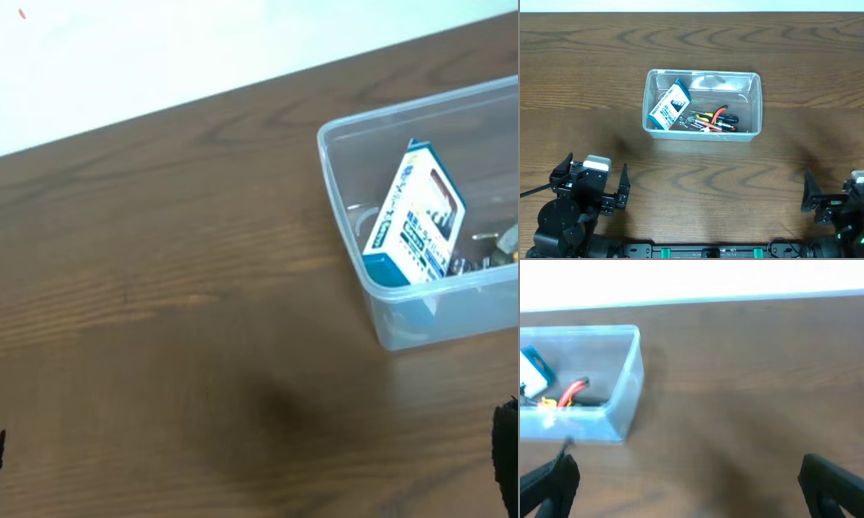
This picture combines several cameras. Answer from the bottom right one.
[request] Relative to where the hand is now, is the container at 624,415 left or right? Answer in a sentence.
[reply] In this image, the container at 624,415 sits on the gripper's left.
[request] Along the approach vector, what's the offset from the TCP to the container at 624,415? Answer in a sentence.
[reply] Measured along the approach axis, the fingertips are short of the container at 624,415 by 24.5 cm.
